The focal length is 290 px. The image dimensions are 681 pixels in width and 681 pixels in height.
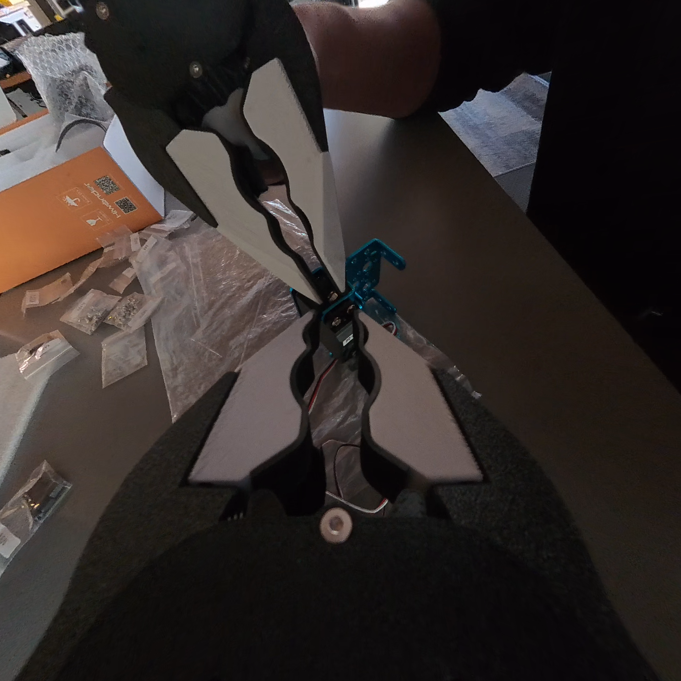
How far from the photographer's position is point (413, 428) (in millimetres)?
75

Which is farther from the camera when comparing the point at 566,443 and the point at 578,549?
the point at 566,443

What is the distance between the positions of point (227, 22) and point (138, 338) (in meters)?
0.233

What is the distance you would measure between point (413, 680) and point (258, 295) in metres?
0.245

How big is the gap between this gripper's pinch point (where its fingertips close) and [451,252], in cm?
13.0

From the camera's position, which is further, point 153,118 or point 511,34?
point 511,34

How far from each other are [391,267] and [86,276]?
34.2cm

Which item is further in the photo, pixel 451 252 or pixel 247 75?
pixel 451 252

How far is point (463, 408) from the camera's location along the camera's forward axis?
81 millimetres

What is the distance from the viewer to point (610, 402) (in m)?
0.151

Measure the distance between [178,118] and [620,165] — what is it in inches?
9.31

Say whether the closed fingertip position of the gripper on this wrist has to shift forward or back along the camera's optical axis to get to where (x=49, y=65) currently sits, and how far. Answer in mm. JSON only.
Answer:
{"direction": "forward", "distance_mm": 260}

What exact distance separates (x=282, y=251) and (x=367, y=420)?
0.096 m

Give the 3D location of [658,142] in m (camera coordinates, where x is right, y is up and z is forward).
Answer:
(0.158, 0.099, 0.142)

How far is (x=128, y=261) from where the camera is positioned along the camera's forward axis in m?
0.326

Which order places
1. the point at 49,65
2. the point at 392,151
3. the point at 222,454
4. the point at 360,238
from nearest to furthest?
1. the point at 222,454
2. the point at 360,238
3. the point at 392,151
4. the point at 49,65

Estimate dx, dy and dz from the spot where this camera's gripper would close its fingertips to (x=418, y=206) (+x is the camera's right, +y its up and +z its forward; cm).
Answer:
(7.3, 11.0, 11.4)

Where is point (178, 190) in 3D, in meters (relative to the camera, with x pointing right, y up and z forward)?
(-0.078, 0.072, 0.137)

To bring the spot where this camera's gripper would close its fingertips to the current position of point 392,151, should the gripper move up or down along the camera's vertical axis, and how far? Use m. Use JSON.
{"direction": "up", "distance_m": 0.201}

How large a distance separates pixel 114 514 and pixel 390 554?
0.054 metres

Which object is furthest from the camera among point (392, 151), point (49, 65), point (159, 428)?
point (49, 65)

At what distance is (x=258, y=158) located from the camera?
0.162m

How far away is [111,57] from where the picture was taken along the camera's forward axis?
0.123m

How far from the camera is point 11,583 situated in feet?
0.559

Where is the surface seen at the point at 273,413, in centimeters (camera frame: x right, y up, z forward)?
(-1.8, -2.0, 7.8)

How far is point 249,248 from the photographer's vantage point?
0.466 feet

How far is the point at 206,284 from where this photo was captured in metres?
0.274
